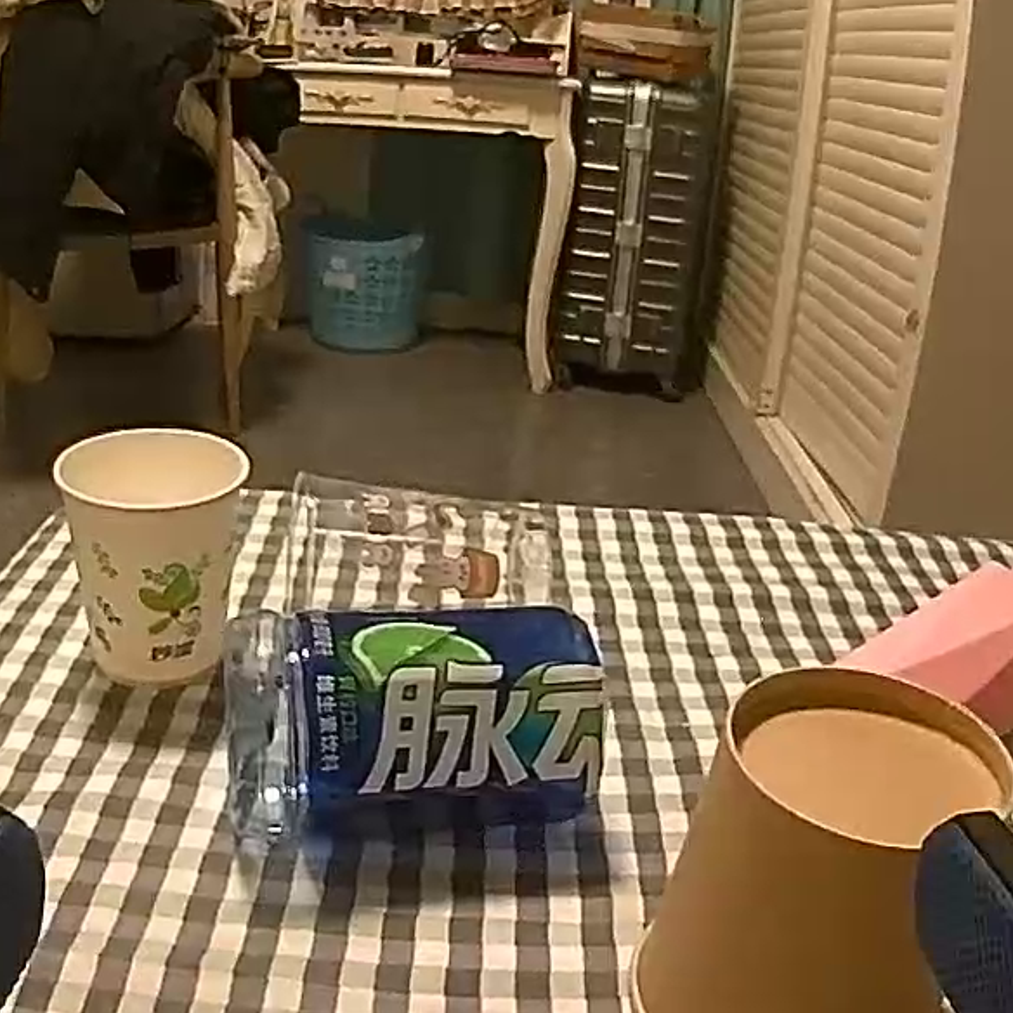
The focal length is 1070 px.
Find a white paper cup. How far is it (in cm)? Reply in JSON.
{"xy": [146, 590], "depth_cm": 36.1}
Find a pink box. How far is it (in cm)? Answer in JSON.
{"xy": [984, 646], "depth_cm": 34.7}
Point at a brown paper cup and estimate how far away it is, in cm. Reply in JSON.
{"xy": [781, 982], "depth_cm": 22.0}
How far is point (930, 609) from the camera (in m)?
0.367
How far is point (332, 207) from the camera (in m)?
2.634
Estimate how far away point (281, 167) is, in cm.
259.4
